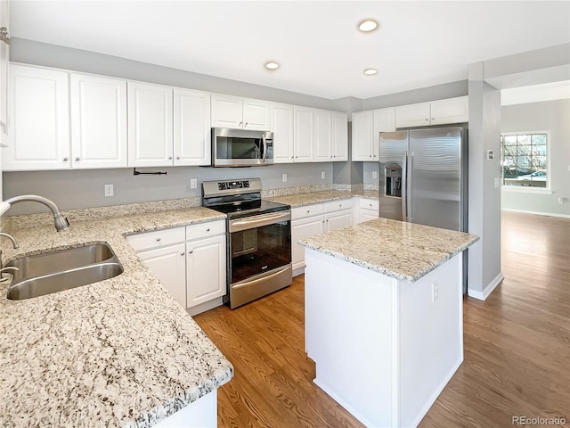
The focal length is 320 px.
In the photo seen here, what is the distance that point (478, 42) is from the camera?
8.76ft

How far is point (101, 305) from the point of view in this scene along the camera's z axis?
117 centimetres

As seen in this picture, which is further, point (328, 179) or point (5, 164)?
point (328, 179)

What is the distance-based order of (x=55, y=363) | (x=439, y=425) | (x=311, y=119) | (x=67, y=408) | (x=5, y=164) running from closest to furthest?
(x=67, y=408)
(x=55, y=363)
(x=439, y=425)
(x=5, y=164)
(x=311, y=119)

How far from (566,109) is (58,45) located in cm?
930

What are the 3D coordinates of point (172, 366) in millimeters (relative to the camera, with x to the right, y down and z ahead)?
(-285, 386, 799)

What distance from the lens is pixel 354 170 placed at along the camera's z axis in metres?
4.96

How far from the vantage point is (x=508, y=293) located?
3387mm

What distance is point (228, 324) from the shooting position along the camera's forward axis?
286 centimetres

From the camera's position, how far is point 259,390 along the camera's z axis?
6.69 feet

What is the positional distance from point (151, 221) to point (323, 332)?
174cm

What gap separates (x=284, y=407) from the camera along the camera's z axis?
1.89m

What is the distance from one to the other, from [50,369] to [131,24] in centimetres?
235

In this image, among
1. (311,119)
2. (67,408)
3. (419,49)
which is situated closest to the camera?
(67,408)

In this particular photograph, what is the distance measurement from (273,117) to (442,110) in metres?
2.04

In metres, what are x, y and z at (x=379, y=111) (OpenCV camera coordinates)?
(1.34, -1.44, 4.45)

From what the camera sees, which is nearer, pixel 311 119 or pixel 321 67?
pixel 321 67

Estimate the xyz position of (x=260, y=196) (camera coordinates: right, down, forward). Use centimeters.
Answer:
(-32, -22, 407)

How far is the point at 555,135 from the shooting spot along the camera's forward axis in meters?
7.27

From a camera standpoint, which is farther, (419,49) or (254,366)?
(419,49)

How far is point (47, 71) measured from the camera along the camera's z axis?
2.34 metres

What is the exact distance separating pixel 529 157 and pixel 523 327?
23.0 ft

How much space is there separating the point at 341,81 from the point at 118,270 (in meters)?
3.30
